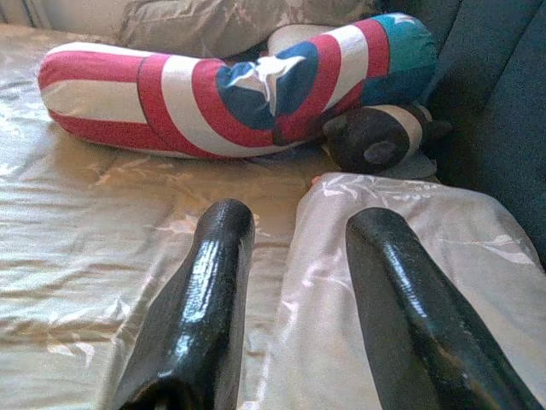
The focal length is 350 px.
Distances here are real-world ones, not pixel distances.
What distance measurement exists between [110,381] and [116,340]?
0.160 feet

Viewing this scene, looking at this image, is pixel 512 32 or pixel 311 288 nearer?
pixel 311 288

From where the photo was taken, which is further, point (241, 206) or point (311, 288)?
point (311, 288)

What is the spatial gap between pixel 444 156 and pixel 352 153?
283 millimetres

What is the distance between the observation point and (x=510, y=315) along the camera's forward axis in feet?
1.282

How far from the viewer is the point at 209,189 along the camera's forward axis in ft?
2.144

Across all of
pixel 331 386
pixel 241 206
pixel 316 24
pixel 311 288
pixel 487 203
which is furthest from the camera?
pixel 316 24

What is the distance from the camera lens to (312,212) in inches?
21.16

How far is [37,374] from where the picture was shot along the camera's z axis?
37.7 cm

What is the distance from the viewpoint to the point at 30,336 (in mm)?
407

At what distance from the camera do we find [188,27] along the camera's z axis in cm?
102.9

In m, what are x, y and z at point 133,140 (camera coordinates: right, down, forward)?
(-0.270, -0.123, 0.647)

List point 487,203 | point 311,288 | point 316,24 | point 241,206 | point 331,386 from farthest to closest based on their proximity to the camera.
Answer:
point 316,24, point 487,203, point 311,288, point 331,386, point 241,206

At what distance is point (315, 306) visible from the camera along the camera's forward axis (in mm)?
385

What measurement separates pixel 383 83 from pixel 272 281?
440 millimetres

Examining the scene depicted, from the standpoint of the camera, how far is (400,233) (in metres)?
0.084

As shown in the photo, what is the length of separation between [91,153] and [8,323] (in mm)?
368

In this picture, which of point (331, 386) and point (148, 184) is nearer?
point (331, 386)

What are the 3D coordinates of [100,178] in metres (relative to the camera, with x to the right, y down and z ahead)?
(-0.328, -0.050, 0.636)

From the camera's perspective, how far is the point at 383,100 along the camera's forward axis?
0.682m

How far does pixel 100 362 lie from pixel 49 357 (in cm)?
5.8

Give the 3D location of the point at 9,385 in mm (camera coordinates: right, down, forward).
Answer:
(-286, 193, 366)

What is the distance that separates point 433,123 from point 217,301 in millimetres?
776
